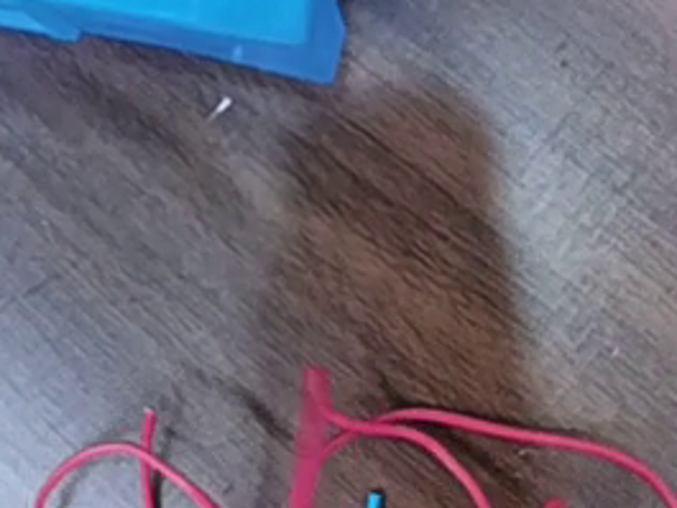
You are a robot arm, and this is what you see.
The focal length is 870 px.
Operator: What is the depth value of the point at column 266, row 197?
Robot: 14.8cm
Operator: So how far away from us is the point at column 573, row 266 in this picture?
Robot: 14.4cm
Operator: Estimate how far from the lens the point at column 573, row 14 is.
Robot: 14.3cm
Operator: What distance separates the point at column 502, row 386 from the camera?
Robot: 14.6cm
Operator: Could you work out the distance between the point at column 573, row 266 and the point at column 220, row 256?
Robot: 6.0cm
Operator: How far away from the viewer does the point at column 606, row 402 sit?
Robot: 14.4cm
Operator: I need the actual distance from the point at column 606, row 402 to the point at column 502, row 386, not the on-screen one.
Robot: 1.9cm
